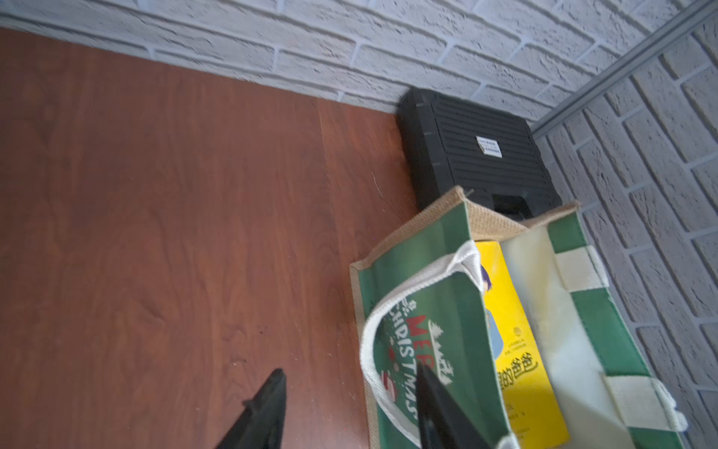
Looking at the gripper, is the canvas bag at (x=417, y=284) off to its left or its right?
right
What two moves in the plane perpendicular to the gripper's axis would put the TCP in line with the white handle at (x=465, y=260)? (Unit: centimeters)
8.8 cm right and 2.3 cm down
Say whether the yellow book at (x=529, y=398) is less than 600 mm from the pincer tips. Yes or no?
yes
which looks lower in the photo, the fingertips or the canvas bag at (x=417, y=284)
the fingertips
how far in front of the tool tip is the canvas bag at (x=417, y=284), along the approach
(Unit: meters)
about 0.113 m
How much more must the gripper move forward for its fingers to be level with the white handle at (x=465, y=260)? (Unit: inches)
about 4.1 in
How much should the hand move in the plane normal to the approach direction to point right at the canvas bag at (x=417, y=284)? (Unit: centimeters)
5.5 cm right and 5.1 cm down
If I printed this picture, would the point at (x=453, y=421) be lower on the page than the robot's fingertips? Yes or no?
yes
